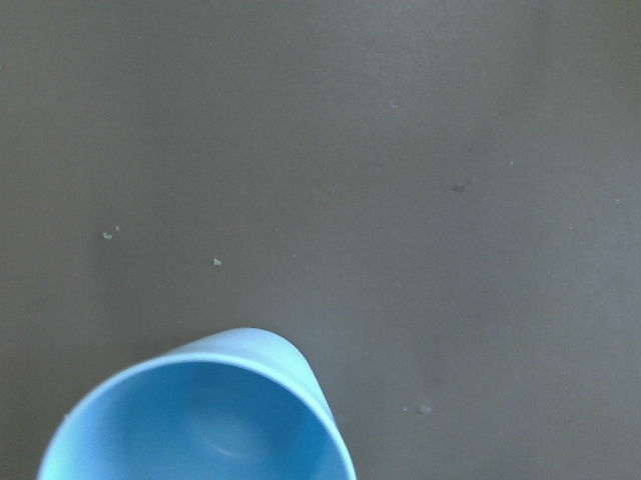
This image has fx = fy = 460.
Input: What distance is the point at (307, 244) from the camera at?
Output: ~0.193 meters.
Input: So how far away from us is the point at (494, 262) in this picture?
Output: ~0.194 meters.
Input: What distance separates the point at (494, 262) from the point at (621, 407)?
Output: ~0.082 meters.
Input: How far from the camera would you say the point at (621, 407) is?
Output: ~0.194 meters.
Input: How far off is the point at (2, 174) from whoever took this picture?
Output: ~0.192 meters.
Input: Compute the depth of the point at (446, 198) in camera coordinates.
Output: ~0.194 meters.
